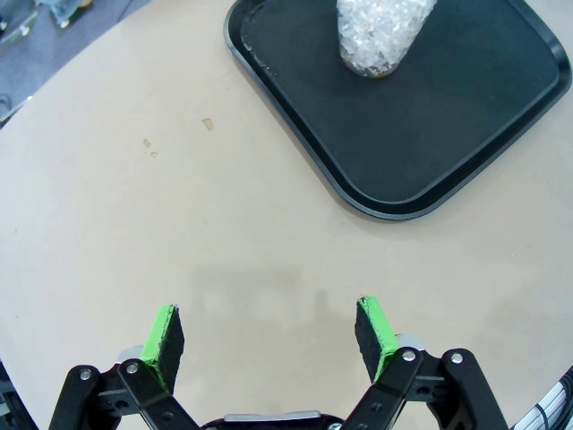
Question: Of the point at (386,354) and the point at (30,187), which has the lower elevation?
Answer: The point at (30,187).

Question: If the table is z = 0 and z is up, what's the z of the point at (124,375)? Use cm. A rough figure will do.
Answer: Approximately 16 centimeters.

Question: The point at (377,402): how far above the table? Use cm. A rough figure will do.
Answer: Approximately 16 centimeters.

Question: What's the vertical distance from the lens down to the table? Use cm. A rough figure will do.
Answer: Approximately 25 centimeters.

